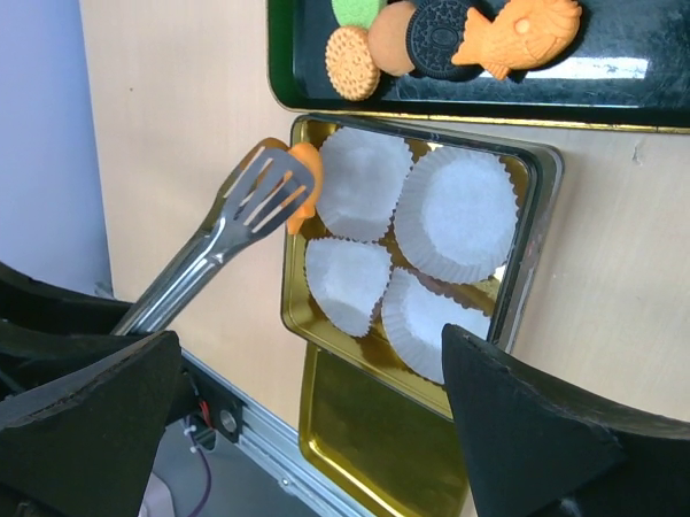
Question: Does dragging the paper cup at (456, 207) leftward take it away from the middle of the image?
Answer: no

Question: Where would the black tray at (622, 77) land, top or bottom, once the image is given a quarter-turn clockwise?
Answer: bottom

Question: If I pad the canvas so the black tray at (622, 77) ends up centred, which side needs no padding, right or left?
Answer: left

